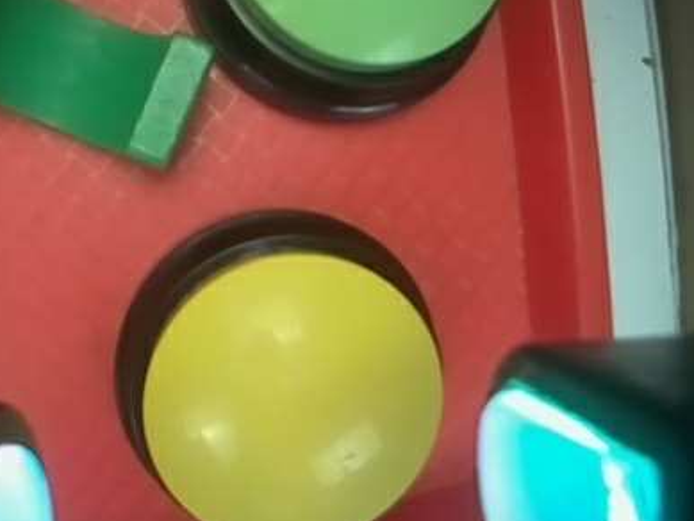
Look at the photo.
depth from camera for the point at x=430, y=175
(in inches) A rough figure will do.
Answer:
Approx. 7 inches.
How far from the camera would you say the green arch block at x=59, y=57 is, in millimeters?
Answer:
Approx. 133 millimeters.
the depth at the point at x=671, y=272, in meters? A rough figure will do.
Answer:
Approx. 0.21 meters.
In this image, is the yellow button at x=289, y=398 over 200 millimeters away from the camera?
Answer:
No.
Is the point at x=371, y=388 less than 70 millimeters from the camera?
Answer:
No.
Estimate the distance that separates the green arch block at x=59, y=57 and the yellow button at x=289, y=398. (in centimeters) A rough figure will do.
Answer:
Approx. 10 centimeters.
